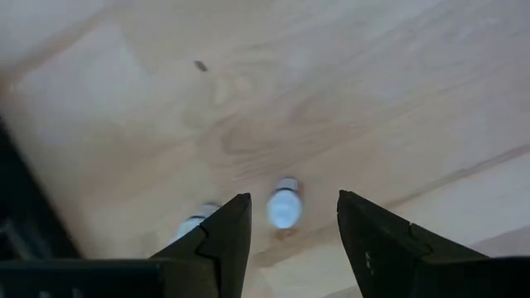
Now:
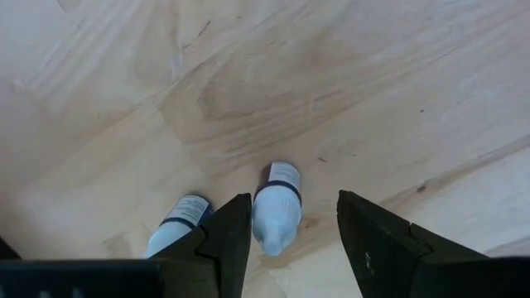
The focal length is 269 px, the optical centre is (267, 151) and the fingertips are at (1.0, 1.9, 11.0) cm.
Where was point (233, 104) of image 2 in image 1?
[251, 142]
